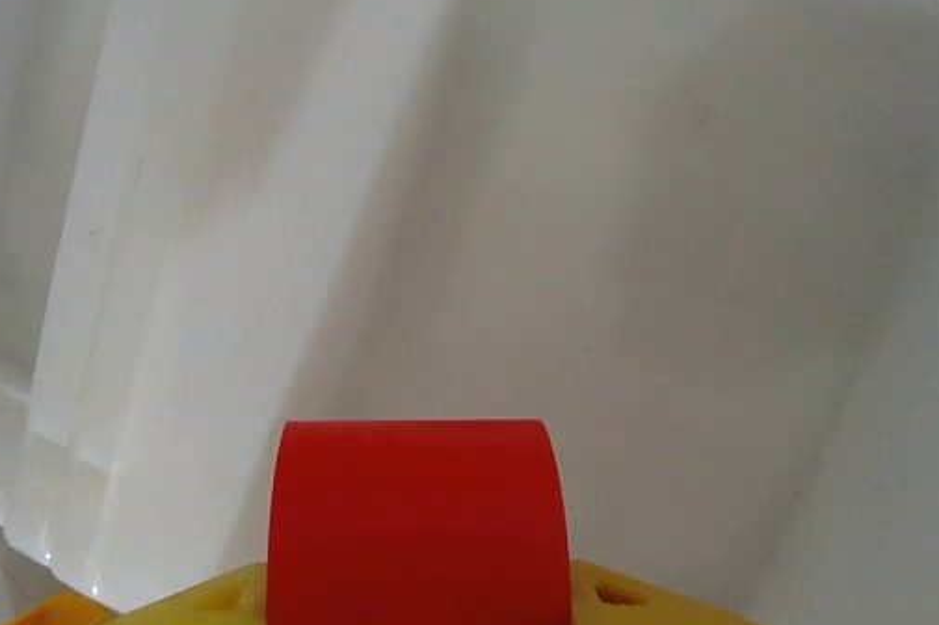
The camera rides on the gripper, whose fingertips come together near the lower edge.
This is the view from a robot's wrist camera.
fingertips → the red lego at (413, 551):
2 cm.
